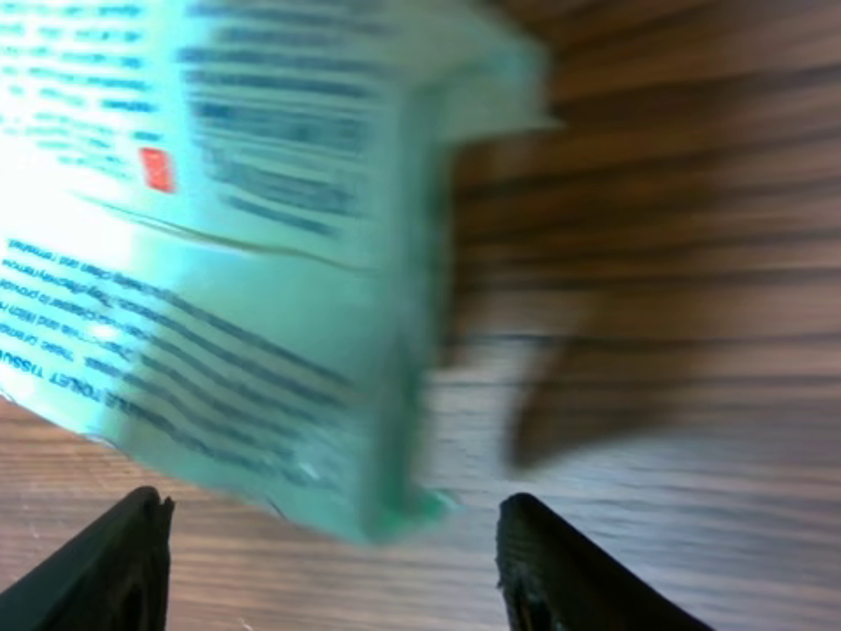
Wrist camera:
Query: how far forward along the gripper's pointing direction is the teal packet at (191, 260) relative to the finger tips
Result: 1.3 cm more.
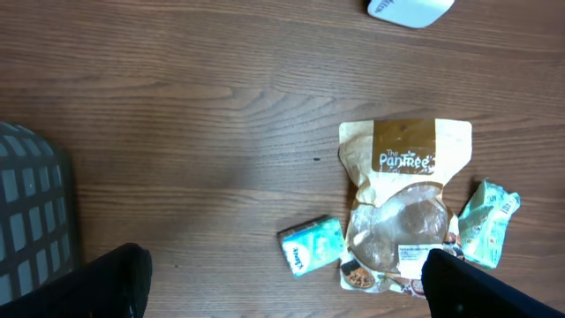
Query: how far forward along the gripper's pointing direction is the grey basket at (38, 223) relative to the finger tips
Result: 11.7 cm more.
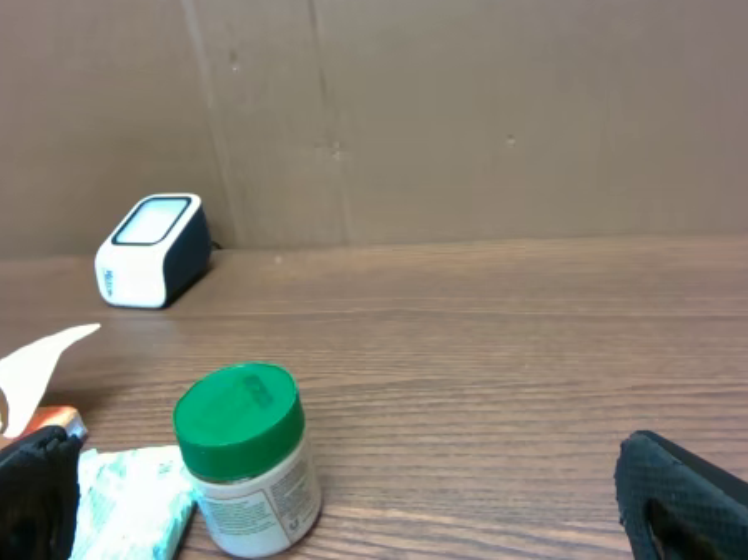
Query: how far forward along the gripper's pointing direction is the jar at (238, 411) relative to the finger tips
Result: 14.7 cm more.
